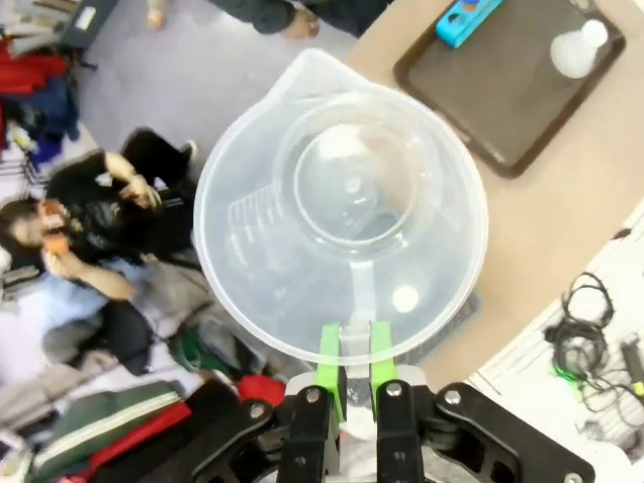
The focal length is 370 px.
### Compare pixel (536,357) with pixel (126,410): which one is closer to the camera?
Pixel (536,357).

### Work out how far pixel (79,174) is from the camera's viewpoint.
131.5 centimetres.

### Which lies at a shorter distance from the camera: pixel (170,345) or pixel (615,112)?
Pixel (615,112).

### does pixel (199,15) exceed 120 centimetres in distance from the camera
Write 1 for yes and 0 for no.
1

